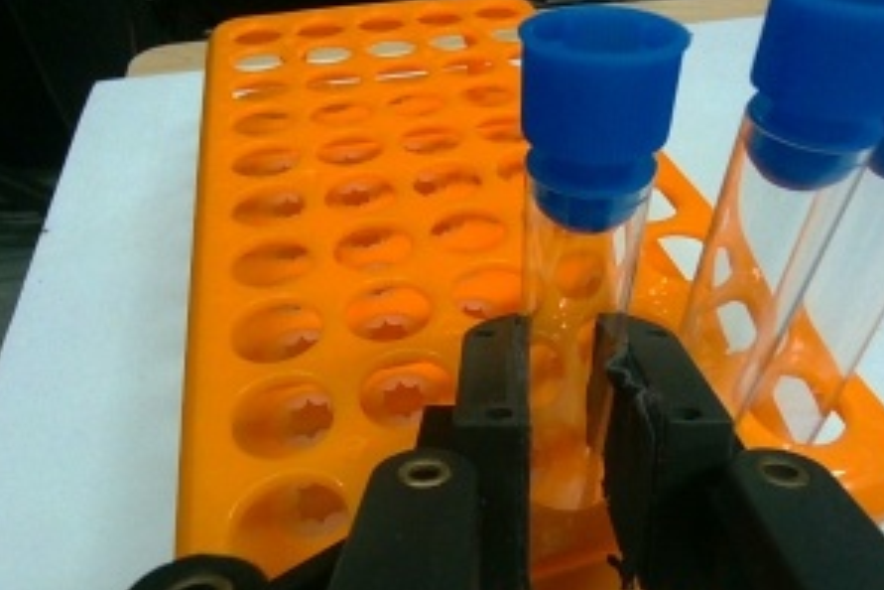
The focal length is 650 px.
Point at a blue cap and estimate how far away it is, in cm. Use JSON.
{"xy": [611, 70], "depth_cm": 5.6}
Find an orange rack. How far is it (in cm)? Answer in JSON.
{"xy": [361, 180], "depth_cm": 17.0}
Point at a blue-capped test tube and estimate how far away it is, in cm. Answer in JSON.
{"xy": [843, 46], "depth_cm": 5.4}
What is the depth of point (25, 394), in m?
0.181
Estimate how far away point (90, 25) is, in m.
1.111
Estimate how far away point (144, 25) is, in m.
1.222
